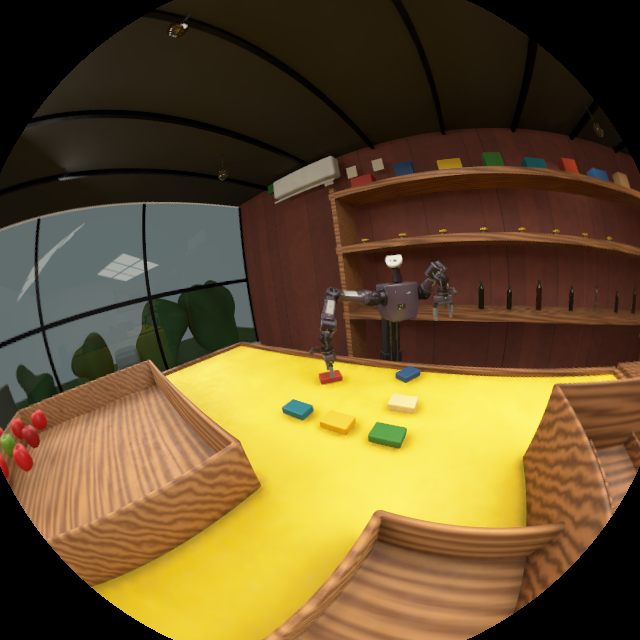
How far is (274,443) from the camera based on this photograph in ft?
2.430

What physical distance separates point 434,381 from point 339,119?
2.800 meters

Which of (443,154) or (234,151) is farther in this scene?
(234,151)

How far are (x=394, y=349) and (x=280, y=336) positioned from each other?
2942 millimetres

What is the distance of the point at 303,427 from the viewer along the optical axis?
0.832 meters

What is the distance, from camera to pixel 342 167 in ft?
8.721

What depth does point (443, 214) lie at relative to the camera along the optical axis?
6.936 ft

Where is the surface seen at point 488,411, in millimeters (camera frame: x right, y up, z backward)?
(733, -398, -657)

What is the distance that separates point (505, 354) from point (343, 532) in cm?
290.5

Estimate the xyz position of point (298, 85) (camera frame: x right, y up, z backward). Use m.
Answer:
(-0.199, 2.168, -1.082)

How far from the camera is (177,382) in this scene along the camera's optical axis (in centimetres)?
134.5

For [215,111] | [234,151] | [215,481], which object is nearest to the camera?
[215,481]

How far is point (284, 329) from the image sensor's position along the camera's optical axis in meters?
4.156

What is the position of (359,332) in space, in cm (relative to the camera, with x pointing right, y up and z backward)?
(53.6, -17.0, -284.2)

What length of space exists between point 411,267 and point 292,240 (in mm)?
2070

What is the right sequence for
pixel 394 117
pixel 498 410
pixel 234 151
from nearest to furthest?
pixel 498 410 < pixel 394 117 < pixel 234 151

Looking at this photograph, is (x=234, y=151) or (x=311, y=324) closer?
(x=234, y=151)

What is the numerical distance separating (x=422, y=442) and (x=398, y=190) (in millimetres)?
2480

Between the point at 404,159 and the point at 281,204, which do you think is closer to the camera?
the point at 404,159

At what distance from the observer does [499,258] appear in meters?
1.843

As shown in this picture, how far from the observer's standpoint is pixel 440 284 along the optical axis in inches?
39.07

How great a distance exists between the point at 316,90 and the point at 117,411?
3.037 meters

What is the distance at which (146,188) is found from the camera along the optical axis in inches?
81.21
